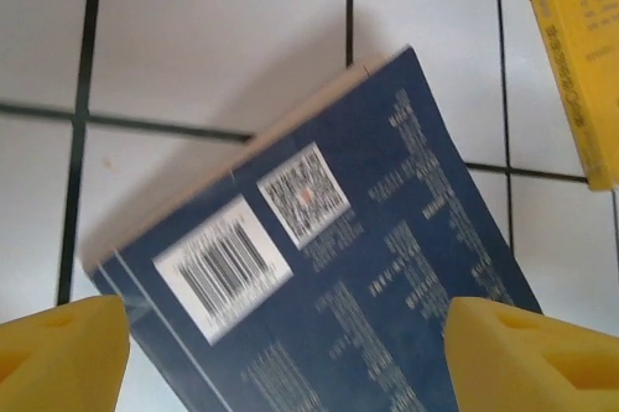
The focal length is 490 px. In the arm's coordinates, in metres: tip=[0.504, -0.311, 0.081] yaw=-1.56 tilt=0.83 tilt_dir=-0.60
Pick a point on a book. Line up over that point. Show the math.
Book: at (357, 275)
Going straight down, the gripper lands at: (180, 290)
Offset right in the picture ≈ 0.061 m
Offset up in the picture ≈ 0.002 m
Picture right, in the arm's axes = (cos(yaw), sin(yaw)) = (cos(-1.56), sin(-1.56)) = (0.011, -1.000)
Picture up, in the arm's axes = (-sin(yaw), cos(yaw)) = (1.000, 0.011)
Move = offset right × picture right + offset up × picture up = 0.061 × (0.011, -1.000) + 0.002 × (1.000, 0.011) = (0.003, -0.061) m
Goal = tip + move = (0.504, -0.311) + (0.003, -0.061) = (0.507, -0.372) m
Length of the move = √(0.003² + (-0.061)²) = 0.061 m
Lined up to begin with (within 0.02 m)? 0.061 ≥ 0.02, so no
